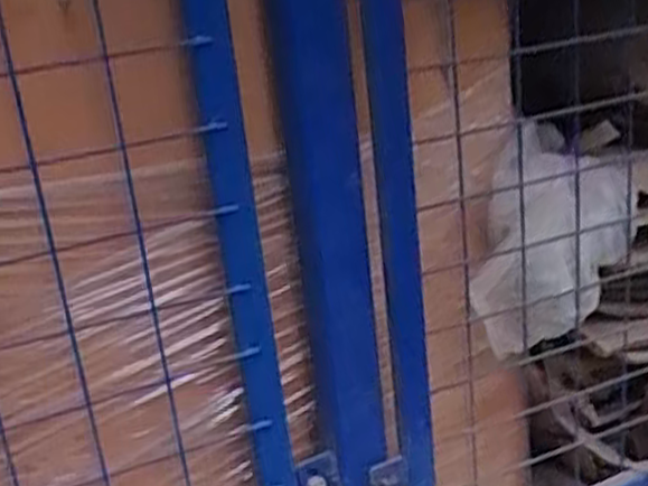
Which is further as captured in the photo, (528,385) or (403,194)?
(528,385)

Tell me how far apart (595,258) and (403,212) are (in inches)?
9.03

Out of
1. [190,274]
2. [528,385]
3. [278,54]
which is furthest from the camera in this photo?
[528,385]

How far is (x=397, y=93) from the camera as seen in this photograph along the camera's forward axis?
79.9 centimetres

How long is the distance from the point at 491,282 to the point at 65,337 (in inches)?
16.19

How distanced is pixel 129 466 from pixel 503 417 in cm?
41.4

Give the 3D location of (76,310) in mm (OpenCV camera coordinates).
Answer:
(-216, 59, 778)

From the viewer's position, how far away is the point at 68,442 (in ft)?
2.67

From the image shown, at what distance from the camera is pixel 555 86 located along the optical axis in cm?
84.9

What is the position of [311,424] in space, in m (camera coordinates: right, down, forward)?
(-0.013, 0.187, 0.917)

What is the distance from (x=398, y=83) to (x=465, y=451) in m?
0.45

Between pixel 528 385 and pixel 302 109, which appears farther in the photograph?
pixel 528 385

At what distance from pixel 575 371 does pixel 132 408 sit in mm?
488

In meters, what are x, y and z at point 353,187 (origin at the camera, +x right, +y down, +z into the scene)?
(0.027, -0.051, 0.820)

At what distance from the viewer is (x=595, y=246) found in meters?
0.92

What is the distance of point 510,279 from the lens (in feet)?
2.92

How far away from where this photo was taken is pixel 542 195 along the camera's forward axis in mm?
894

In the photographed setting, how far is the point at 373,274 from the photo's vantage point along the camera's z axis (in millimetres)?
872

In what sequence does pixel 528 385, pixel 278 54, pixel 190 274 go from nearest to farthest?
pixel 278 54
pixel 190 274
pixel 528 385

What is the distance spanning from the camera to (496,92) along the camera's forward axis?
89.2 cm

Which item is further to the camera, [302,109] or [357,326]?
[357,326]

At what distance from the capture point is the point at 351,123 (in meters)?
0.79

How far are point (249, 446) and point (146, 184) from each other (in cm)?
30.4
